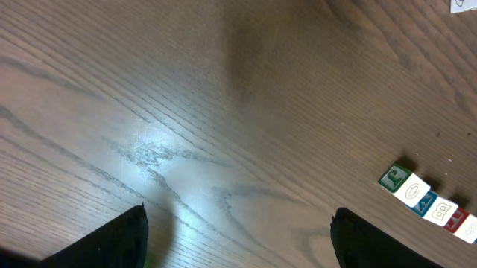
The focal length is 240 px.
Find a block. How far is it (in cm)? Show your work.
Position in the image: (443, 208)
Edge pixels: (433, 222), (448, 200)
Apparent span = √((448 − 433)² + (222 − 200)²) = 27 px
Real span ≈ 2.9 cm
Distance from the camera = focal length × real span ÷ apparent span = 240 × 2.9 ÷ 27 = 25.8 cm
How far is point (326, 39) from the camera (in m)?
0.238
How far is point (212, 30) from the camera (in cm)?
22.6
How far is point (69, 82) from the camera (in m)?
0.226
